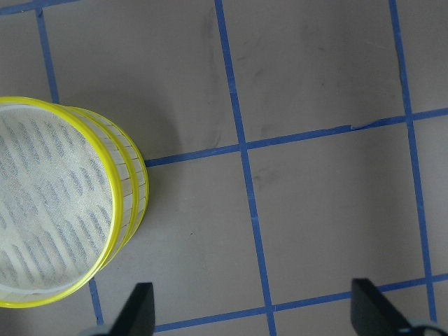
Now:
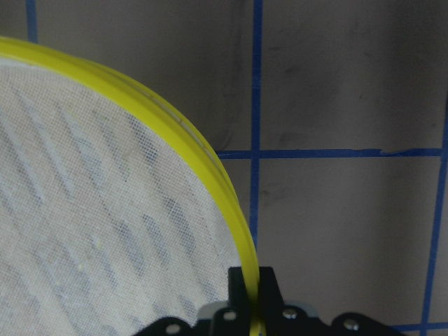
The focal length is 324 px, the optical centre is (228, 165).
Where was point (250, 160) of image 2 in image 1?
[239, 152]
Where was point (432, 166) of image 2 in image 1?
[400, 131]
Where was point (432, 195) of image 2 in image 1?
[407, 157]
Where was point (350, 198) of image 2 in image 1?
[332, 171]
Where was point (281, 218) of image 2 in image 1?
[275, 198]
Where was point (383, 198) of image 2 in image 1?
[362, 166]
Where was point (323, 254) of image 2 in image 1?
[319, 224]
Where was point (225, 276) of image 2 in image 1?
moved
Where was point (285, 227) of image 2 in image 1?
[281, 205]
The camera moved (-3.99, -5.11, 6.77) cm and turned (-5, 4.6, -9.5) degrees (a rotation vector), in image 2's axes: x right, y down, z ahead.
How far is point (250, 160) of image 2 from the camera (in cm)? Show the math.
Same point in image 1: (239, 152)
Lens distortion: small
Without the rotation = (239, 152) rotated by (5, -4.6, 9.5) degrees = (217, 123)
Parallax in y = 123 − 160 = -37 px
Pixels from centre = 123 − 165 = -42 px
Depth = (focal length × move down − pixels from centre × move ahead) ÷ parallax = (324 × (-5.11) − (-42) × 6.77) ÷ (-37) = (-1655.64 − (-284.34)) ÷ (-37) = -1371.3 ÷ (-37) = 37.1 cm
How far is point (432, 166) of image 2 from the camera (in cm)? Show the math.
Same point in image 1: (400, 131)
Lens distortion: small
Without the rotation = (400, 131) rotated by (5, -4.6, 9.5) degrees = (375, 130)
Parallax in x = 375 − 432 = -57 px
Pixels from centre = 375 − 228 = 147 px
Depth = (focal length × move right − pixels from centre × move ahead) ÷ parallax = (324 × (-3.99) − 147 × 6.77) ÷ (-57) = (-1292.76 − 995.19) ÷ (-57) = -2287.95 ÷ (-57) = 40.1 cm
